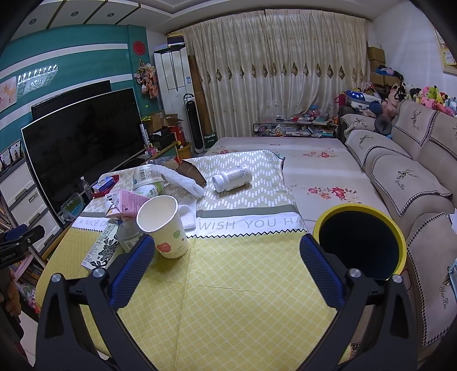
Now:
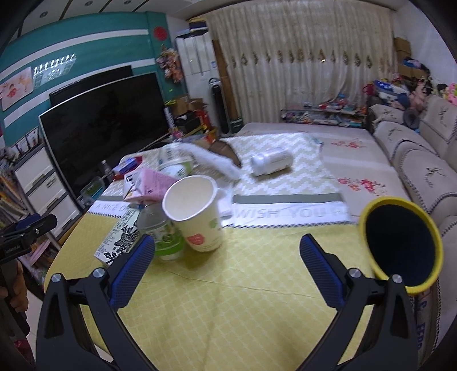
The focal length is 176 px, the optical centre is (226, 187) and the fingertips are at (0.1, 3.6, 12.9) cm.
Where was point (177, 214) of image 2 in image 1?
[147, 227]
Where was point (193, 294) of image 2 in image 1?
[164, 293]
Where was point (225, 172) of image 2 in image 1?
[190, 190]
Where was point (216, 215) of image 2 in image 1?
[178, 227]
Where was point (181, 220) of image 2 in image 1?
[150, 231]
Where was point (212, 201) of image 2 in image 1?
[174, 216]
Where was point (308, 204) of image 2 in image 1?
[262, 215]
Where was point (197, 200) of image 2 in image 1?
[163, 216]
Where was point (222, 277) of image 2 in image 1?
[187, 278]
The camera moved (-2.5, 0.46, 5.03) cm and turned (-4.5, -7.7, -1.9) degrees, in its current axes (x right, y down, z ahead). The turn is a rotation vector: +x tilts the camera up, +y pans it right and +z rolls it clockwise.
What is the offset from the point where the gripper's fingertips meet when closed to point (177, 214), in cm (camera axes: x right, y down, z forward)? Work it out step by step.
In image 1: (147, 227)
Lens distortion: small
Without the rotation = (147, 227) rotated by (4.5, 7.7, 1.9) degrees = (174, 209)
Disparity in y = 209 - 214 = -5 px, too small to triangulate
Estimated depth ≈ 17.9 cm
Right of the camera ≈ -5.2 cm
Down from the camera ≈ 2.9 cm
From the fingertips = (right, down, depth) - fingertips = (-5.2, 2.9, 17.9) - (0.1, 3.6, 12.9) = (-5.3, -0.7, 5.0) cm
If I closed now, would that point be between the fingertips? no
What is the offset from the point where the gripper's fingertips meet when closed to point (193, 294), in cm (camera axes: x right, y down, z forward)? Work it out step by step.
In image 1: (164, 293)
Lens distortion: too large to triangulate
Estimated depth ≈ 17.9 cm
Right of the camera ≈ -3.9 cm
Down from the camera ≈ 12.9 cm
From the fingertips = (right, down, depth) - fingertips = (-3.9, 12.9, 17.9) - (0.1, 3.6, 12.9) = (-4.0, 9.3, 5.0) cm
If I closed now, would that point be between the fingertips? no
